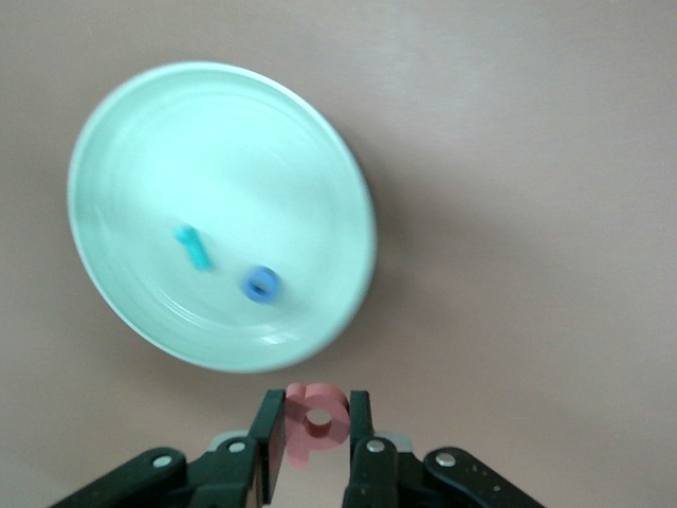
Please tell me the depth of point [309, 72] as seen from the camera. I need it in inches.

9.5 in

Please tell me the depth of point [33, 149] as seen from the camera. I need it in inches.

11.0 in

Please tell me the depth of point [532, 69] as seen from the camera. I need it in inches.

8.9 in

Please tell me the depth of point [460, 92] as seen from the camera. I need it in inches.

9.3 in

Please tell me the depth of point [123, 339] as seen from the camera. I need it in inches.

12.6 in

